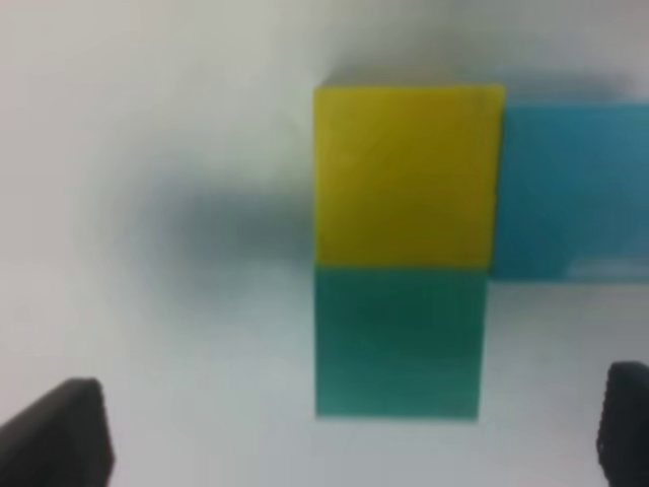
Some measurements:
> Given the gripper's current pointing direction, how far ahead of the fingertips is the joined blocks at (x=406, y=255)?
2.4 centimetres
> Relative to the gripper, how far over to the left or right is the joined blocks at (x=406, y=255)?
right: 1.6 centimetres
